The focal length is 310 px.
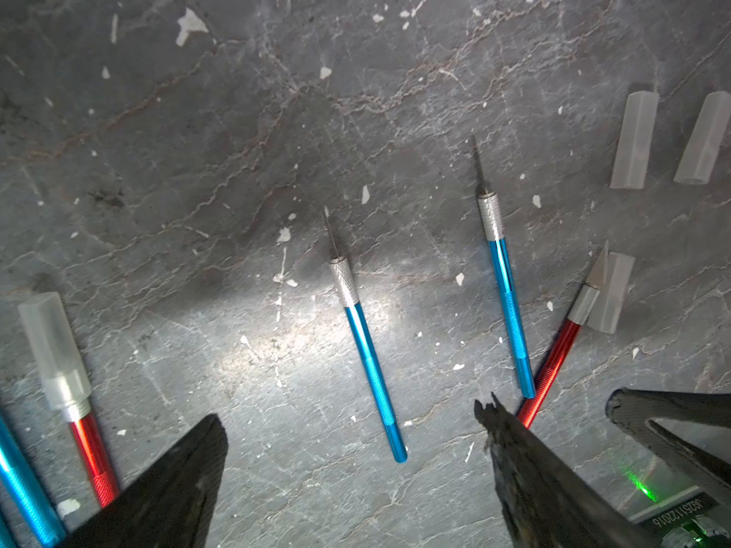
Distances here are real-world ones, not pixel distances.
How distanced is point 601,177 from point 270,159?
15.6cm

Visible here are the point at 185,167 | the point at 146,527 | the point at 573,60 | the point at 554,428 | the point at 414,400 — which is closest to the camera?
the point at 146,527

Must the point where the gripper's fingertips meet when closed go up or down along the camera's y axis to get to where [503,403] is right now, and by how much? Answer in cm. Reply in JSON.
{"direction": "down", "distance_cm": 2.3}

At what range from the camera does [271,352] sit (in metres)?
0.14

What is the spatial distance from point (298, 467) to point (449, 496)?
0.10 metres

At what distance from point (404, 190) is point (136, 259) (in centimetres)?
10.9

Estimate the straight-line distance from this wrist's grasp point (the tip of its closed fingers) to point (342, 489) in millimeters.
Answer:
100

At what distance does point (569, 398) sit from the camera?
195 mm

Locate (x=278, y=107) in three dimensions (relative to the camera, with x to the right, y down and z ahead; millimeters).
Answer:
(-32, -57, 110)

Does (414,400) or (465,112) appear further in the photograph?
(414,400)

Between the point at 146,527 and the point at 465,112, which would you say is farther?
the point at 465,112

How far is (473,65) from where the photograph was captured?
12.1cm

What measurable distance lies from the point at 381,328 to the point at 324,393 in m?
0.04

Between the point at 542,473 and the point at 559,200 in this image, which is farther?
the point at 559,200

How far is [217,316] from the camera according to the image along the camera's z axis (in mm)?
128

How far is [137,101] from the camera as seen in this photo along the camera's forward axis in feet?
0.33

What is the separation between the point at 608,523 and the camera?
0.210 ft

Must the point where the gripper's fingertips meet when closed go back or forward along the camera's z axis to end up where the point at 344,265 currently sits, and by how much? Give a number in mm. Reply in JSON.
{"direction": "forward", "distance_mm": 37}

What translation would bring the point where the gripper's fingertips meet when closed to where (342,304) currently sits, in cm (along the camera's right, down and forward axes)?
(-0.8, -3.4, 4.3)

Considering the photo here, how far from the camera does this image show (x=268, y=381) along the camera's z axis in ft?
0.47

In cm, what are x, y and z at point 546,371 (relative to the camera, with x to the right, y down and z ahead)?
(10.1, 5.0, 17.6)

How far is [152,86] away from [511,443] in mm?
152

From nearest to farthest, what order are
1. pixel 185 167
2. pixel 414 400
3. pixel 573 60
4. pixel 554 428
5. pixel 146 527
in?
pixel 146 527, pixel 185 167, pixel 573 60, pixel 414 400, pixel 554 428

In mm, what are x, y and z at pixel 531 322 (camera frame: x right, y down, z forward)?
(90, 24, 169)

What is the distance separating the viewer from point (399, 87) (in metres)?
0.12

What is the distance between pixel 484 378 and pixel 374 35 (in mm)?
162

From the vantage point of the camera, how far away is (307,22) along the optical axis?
0.342 feet
